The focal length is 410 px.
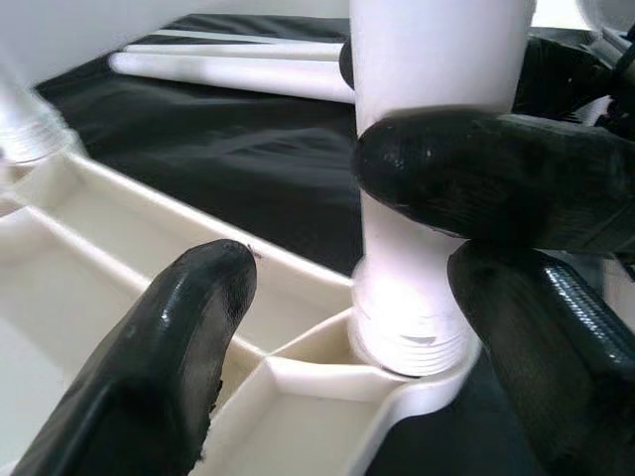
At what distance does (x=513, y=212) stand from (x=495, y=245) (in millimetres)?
11

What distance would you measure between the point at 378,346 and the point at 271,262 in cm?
8.4

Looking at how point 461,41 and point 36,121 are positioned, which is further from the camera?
point 36,121

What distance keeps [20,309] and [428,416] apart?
0.232 m

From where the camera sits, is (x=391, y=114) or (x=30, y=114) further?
(x=30, y=114)

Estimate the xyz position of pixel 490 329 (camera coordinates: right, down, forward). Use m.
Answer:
(0.033, 0.020, 0.079)

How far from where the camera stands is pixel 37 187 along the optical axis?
0.945ft

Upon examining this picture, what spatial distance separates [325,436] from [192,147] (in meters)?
0.269

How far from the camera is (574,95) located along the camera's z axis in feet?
0.497

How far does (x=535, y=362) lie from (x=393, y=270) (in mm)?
67

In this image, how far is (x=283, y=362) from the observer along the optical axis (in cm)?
17.8

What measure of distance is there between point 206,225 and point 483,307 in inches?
7.77

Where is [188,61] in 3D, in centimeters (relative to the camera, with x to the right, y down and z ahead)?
(-14.5, -18.2, 42.9)

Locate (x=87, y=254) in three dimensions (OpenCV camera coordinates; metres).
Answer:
(-0.150, 0.015, 0.253)

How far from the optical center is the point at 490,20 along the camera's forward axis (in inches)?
3.06

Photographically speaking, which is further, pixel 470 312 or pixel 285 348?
pixel 285 348

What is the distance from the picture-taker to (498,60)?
82 mm

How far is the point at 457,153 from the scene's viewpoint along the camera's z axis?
0.231 feet

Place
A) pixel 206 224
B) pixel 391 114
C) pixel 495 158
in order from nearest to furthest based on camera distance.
1. pixel 495 158
2. pixel 391 114
3. pixel 206 224

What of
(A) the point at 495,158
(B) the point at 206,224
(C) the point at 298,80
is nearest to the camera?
(A) the point at 495,158

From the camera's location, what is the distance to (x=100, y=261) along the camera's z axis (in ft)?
0.812

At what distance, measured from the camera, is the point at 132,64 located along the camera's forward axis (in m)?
0.460

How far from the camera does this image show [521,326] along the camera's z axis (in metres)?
0.070
